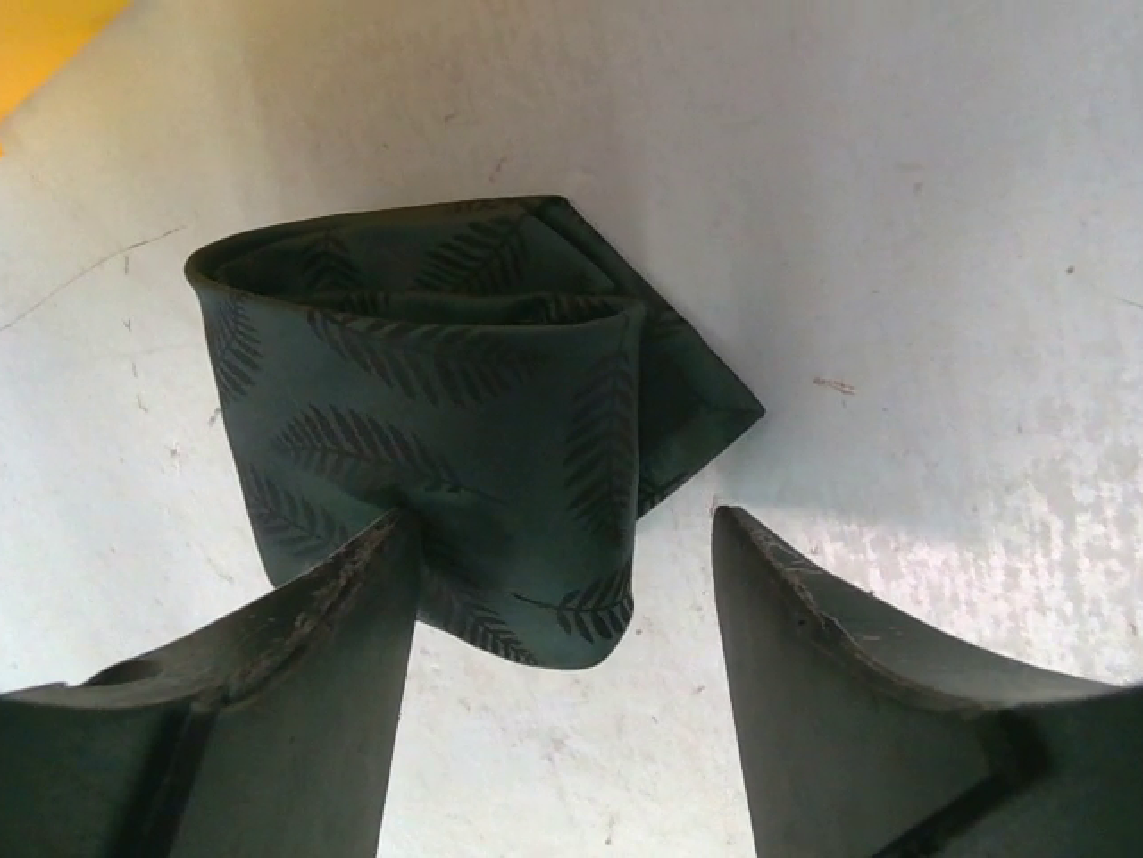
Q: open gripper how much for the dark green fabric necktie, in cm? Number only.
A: 10.1
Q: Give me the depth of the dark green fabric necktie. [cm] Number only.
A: 12.3
